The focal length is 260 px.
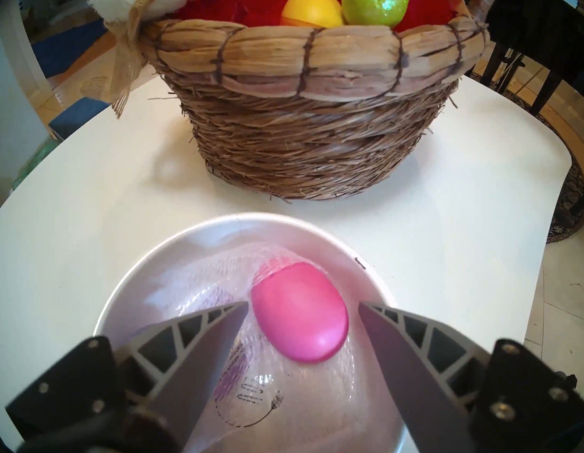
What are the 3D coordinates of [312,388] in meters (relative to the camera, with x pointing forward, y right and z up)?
(0.122, 0.010, -0.080)

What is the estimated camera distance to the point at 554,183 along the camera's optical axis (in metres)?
0.223

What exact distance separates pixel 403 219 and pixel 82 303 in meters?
0.242

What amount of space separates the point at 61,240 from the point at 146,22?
0.176 m

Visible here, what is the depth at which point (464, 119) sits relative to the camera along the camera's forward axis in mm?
269

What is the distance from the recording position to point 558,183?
222 millimetres

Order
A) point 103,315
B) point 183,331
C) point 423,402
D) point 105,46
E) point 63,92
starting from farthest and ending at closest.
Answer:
point 105,46 → point 63,92 → point 103,315 → point 183,331 → point 423,402

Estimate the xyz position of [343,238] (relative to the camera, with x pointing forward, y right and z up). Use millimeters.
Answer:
(189, 38, -9)

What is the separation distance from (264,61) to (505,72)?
1.814m

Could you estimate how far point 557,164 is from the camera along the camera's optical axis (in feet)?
0.784

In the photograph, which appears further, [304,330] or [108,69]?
[108,69]

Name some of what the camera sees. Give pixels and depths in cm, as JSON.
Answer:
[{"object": "pink egg", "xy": [301, 321], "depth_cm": 11.6}, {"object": "white bowl", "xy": [138, 274], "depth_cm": 12.4}]

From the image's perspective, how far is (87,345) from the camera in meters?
0.064

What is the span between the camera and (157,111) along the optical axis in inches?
10.55

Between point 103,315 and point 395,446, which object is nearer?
point 395,446

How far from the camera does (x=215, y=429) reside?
114 mm

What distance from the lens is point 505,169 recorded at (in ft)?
0.755

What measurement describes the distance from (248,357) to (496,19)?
46.76 inches
